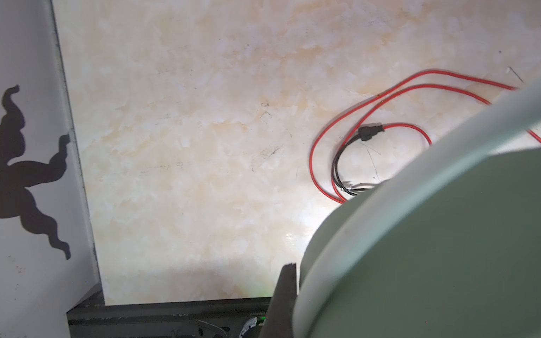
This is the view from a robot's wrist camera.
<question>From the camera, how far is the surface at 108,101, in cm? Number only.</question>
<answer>35.8</answer>
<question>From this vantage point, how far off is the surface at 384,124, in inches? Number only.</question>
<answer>10.6</answer>
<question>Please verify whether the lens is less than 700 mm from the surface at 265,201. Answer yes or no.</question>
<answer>yes</answer>
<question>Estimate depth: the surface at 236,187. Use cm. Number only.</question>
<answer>33.1</answer>
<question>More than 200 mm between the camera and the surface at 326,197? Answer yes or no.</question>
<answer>yes</answer>
